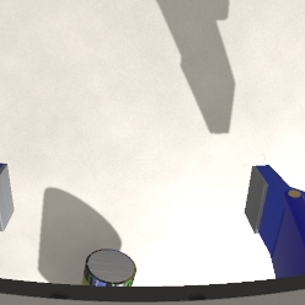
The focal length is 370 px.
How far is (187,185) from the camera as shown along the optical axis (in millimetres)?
176

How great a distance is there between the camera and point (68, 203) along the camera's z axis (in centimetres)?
17.5

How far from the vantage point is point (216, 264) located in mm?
203

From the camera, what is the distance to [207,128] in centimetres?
16.3

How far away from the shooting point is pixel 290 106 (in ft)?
0.532

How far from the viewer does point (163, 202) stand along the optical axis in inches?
7.06

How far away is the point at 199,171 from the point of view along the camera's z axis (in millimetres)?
173

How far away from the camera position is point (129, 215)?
0.181 m

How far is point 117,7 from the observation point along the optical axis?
0.136 metres
